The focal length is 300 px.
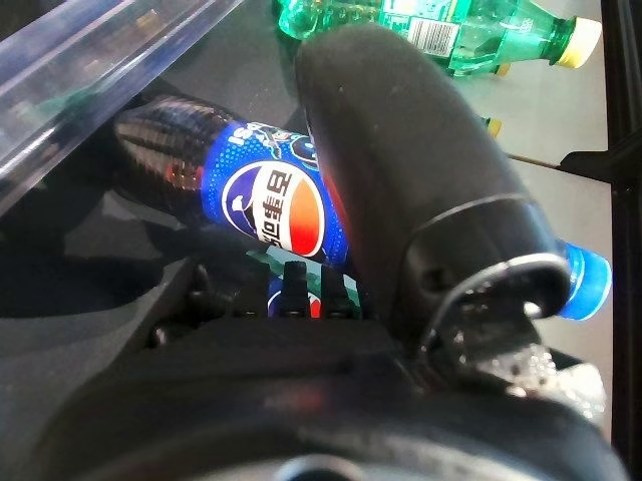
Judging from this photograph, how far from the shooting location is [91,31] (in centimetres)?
14.1

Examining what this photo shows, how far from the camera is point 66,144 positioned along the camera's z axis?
143 millimetres

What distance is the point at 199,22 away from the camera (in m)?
0.19

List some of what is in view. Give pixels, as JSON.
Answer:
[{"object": "bottle", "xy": [260, 195]}]

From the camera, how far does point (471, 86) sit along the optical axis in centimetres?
48.1

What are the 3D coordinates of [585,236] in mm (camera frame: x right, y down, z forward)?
(310, 1, 348)

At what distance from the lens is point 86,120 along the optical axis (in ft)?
0.49

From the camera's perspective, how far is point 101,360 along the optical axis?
0.20m

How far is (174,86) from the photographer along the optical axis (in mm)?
188

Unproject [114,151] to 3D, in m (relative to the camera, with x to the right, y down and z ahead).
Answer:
(-0.112, -0.047, 0.168)

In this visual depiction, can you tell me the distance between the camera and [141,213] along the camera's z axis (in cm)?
19.8

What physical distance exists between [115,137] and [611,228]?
1.618 feet
